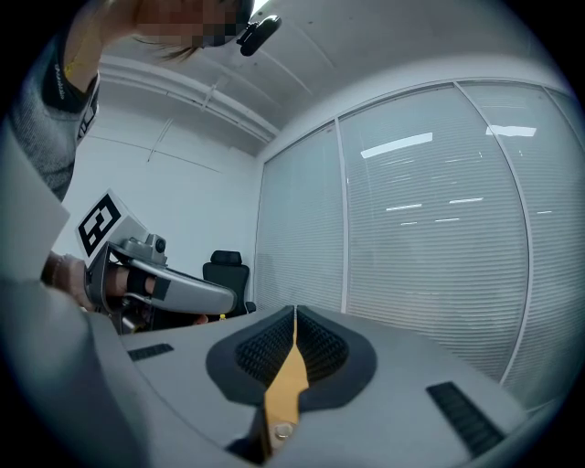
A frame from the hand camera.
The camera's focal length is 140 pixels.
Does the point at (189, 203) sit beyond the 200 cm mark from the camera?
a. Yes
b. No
b. No
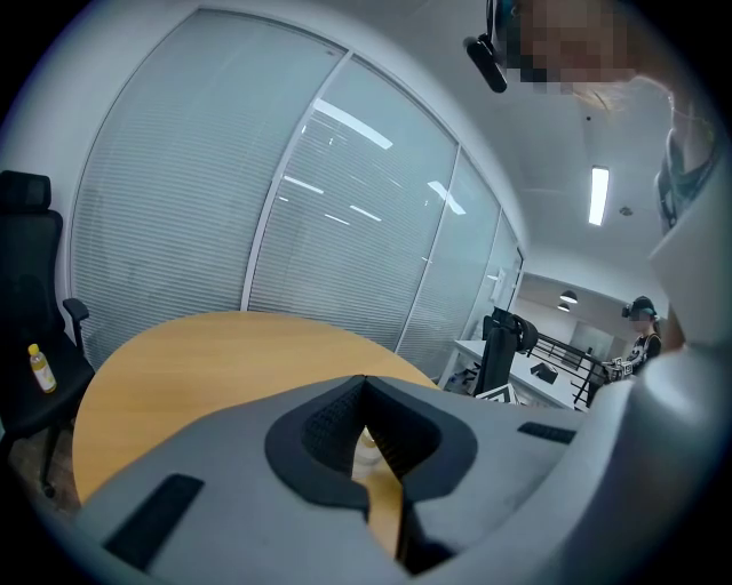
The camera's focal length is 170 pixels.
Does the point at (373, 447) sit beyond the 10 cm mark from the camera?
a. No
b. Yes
b. Yes
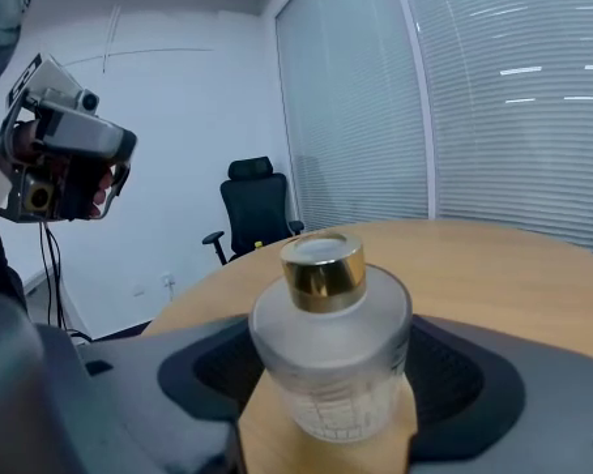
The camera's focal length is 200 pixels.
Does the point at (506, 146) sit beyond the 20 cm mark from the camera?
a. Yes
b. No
a. Yes
